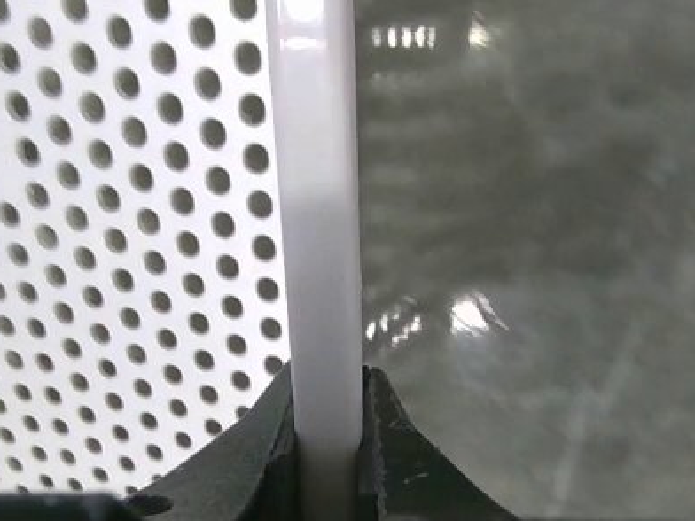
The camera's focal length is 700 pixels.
Question: Find the depth of the spot at (155, 29).
A. 174 millimetres B. 267 millimetres
Answer: A.

Question: Range to the spot at (226, 233)?
A. 105 millimetres B. 58 millimetres C. 191 millimetres
Answer: C.

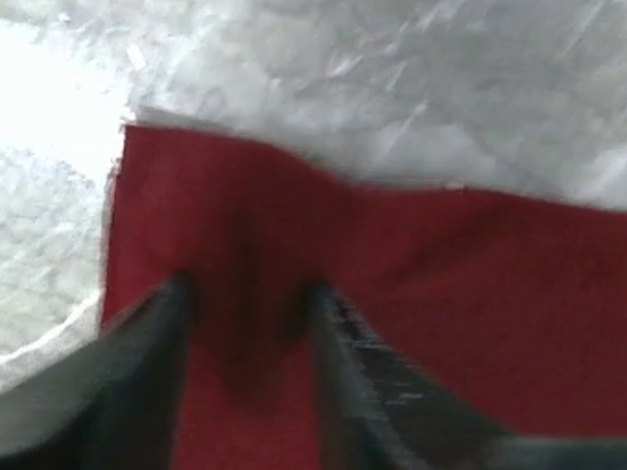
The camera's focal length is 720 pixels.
Question: Find the depth of the spot at (552, 109).
A. 137 millimetres B. 277 millimetres
Answer: A.

Question: Range to the spot at (331, 233)?
A. 144 millimetres B. 57 millimetres C. 91 millimetres
Answer: A.

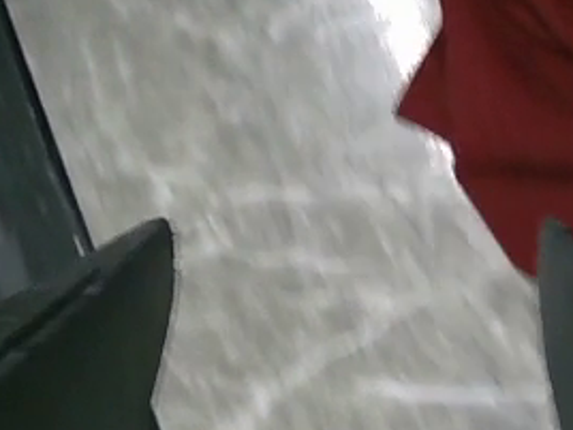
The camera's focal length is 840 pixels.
Question: Find the depth of the spot at (351, 56).
A. 960 millimetres B. 682 millimetres C. 344 millimetres D. 485 millimetres
Answer: C.

Question: Range to the spot at (152, 73)?
A. 398 millimetres B. 117 millimetres C. 63 millimetres D. 215 millimetres
Answer: A.

